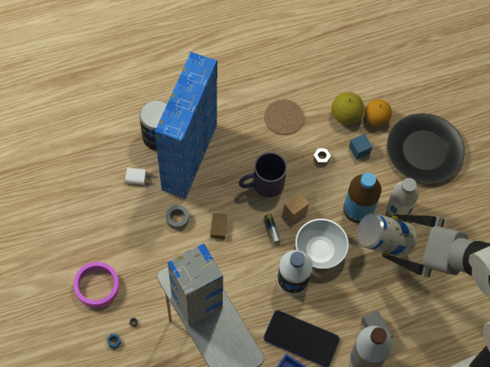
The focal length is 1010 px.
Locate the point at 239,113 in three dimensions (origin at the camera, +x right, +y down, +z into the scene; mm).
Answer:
(-13, -160, 2317)

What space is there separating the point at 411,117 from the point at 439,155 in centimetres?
10.8

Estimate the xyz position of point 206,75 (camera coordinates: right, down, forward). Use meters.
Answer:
(-0.077, -0.217, 2.029)

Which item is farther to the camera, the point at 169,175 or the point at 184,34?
the point at 184,34

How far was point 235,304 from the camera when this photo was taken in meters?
2.130

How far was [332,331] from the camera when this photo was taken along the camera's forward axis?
2112mm

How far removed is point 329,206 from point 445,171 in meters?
0.272

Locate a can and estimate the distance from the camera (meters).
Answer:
[387,235], 2.057 meters

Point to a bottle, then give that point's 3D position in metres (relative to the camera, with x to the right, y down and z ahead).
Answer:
(361, 197), at (0.243, 0.029, 2.107)

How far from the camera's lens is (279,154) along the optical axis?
2278mm

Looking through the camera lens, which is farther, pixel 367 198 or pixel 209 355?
pixel 367 198

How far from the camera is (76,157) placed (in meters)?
2.261

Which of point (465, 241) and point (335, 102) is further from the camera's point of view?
point (335, 102)

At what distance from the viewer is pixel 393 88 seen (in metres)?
2.356

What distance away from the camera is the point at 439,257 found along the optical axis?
1.960 m

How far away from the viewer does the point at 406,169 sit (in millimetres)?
2258

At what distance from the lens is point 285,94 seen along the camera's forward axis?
7.681ft

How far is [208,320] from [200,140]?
46.5 cm

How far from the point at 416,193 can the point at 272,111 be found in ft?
1.303
